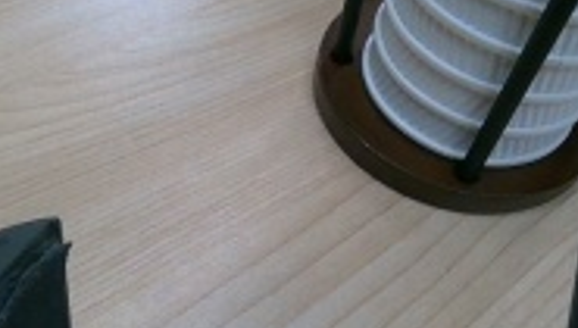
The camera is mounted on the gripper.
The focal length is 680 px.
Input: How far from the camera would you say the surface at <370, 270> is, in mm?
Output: Around 211 mm.
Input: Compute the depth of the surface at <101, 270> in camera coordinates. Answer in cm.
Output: 19.5 cm, roughly.
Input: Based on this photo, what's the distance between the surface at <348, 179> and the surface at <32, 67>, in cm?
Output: They're about 12.0 cm apart.
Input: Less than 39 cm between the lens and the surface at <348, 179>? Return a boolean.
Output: true
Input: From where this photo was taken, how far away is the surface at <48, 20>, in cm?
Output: Looks like 26.0 cm.
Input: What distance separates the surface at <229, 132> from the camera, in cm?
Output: Close to 23.8 cm.
